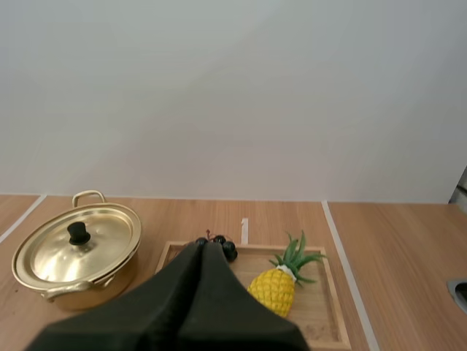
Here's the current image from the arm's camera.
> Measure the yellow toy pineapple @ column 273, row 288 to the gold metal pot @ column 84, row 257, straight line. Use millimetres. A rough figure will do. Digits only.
256
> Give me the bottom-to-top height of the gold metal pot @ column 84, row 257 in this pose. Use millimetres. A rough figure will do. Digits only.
99
